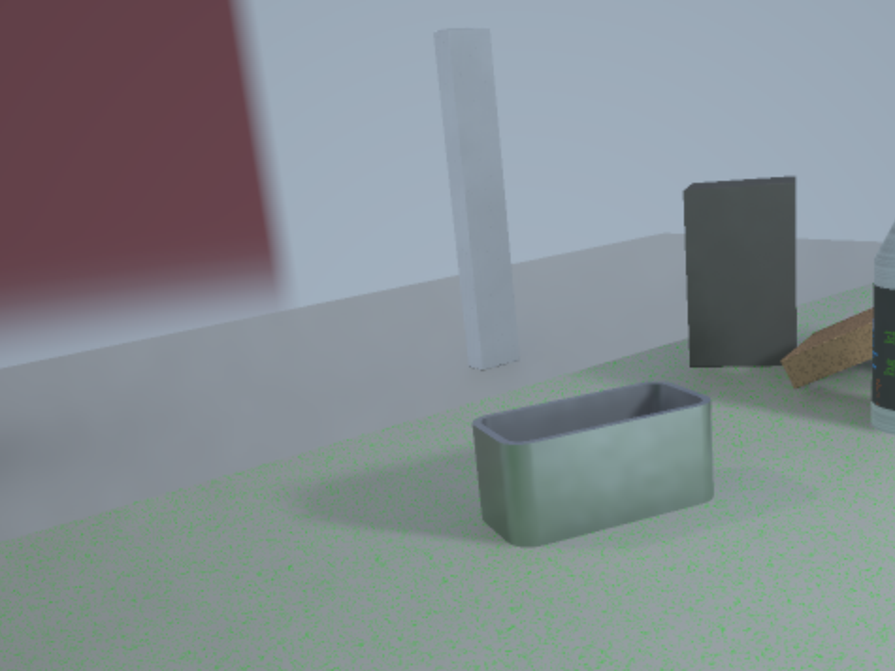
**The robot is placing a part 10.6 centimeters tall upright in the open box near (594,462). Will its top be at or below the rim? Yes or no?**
no

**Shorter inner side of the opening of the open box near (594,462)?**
about 5.0 centimeters

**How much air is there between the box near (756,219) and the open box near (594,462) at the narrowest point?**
about 23.3 centimeters

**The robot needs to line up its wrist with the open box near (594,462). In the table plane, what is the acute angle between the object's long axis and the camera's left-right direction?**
about 20 deg

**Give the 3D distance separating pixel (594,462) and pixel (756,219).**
about 33.6 centimeters

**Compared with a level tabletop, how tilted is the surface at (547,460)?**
about 90 deg

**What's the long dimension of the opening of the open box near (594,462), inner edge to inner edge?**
about 11.0 centimeters

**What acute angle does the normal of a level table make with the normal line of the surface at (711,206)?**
about 90 deg

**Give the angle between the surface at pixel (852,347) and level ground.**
about 90 deg

